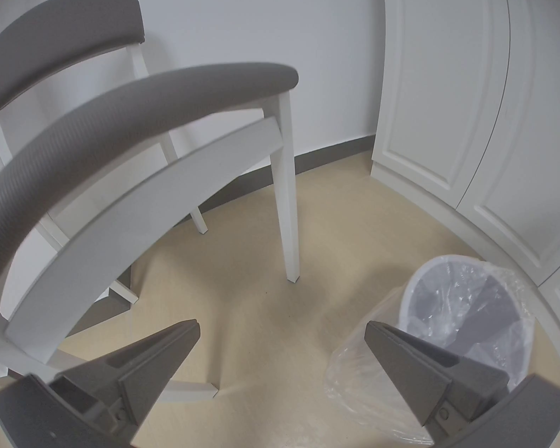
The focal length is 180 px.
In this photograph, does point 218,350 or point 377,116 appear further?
point 377,116

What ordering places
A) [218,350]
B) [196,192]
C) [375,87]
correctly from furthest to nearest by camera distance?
[375,87]
[218,350]
[196,192]

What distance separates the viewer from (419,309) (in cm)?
21.7

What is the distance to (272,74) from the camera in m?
0.14

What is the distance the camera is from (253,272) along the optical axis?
49.6 cm

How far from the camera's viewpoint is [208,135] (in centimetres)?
55.7

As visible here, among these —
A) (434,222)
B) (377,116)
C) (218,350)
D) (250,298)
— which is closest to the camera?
(218,350)

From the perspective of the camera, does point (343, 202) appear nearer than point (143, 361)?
No

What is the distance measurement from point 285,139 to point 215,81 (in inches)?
5.25

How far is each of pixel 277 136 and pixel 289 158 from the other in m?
0.04

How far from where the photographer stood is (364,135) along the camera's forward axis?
91.5 centimetres

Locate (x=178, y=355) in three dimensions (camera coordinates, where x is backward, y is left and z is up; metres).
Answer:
(-0.067, 0.048, -0.061)

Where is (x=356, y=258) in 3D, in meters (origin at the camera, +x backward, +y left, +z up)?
(-0.496, -0.220, -0.098)

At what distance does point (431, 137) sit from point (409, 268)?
42.8 cm

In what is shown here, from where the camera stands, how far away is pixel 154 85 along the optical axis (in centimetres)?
6.8

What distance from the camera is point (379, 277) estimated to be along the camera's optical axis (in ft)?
1.46

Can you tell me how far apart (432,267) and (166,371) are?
287 mm

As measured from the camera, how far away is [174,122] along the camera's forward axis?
0.271 feet

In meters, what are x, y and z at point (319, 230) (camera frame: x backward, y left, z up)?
(-0.588, -0.130, -0.019)

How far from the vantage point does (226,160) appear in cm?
14.8

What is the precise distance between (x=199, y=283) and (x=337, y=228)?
45.9cm

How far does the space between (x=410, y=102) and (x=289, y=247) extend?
62.7 centimetres

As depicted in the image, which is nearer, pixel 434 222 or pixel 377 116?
pixel 434 222
